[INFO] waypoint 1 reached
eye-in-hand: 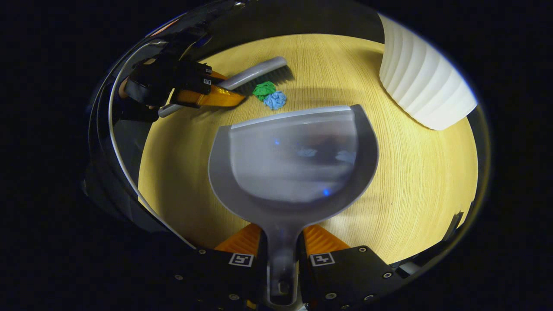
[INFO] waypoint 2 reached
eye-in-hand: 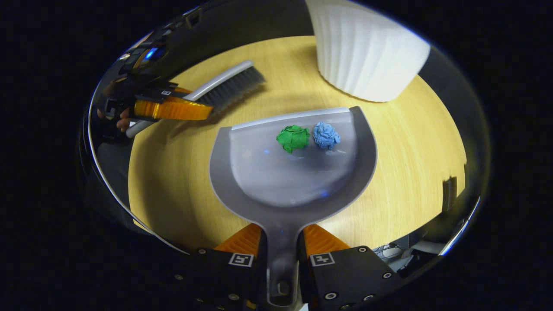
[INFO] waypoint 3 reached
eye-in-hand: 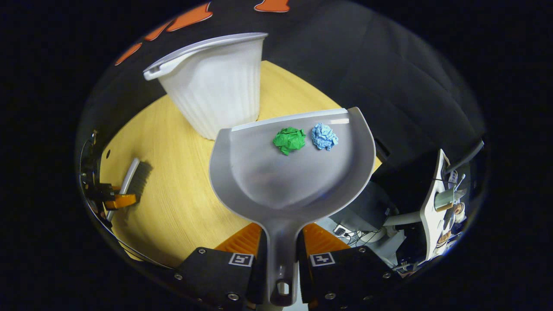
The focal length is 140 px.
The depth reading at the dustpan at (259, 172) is 19.0 centimetres.
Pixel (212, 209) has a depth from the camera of 22.7 centimetres.
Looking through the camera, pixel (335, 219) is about 80.6 centimetres away.
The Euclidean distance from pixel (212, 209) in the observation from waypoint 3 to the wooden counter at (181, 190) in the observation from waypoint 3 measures 8.6 centimetres.
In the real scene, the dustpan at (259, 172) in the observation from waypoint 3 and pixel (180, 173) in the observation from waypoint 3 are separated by 20.6 centimetres, point to point.
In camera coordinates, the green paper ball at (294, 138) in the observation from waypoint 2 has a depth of 17.8 centimetres.
